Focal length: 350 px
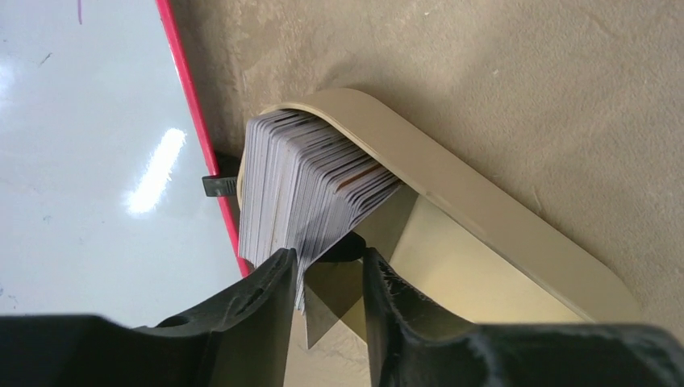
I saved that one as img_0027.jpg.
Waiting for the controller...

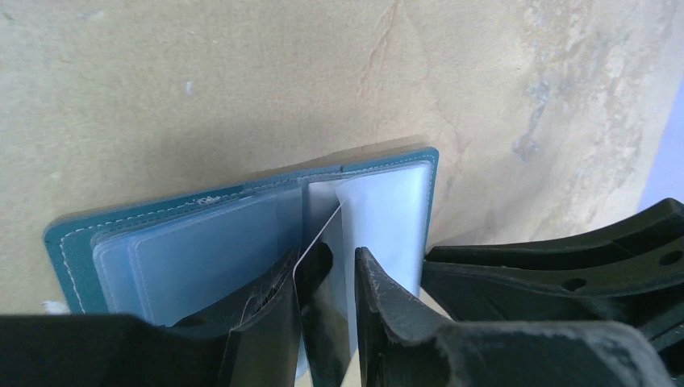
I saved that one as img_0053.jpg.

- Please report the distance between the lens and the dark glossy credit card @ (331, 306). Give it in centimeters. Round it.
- Roughly 15 cm.
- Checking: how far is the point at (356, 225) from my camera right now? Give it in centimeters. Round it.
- It's roughly 16 cm from the lens.
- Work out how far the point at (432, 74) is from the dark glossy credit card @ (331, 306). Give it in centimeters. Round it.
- Estimated: 12 cm.
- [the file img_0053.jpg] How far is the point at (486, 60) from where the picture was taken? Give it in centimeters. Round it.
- Roughly 19 cm from the viewpoint.
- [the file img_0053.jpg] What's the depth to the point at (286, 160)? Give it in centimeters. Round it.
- Somewhere near 14 cm.
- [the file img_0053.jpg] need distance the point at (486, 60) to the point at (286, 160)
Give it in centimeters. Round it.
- They're about 13 cm apart.
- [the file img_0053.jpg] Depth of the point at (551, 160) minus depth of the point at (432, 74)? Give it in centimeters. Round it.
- The point at (551, 160) is farther by 11 cm.
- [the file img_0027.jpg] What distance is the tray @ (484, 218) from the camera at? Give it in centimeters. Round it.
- Depth: 12 cm.
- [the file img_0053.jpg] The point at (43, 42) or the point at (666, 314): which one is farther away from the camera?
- The point at (666, 314) is more distant.
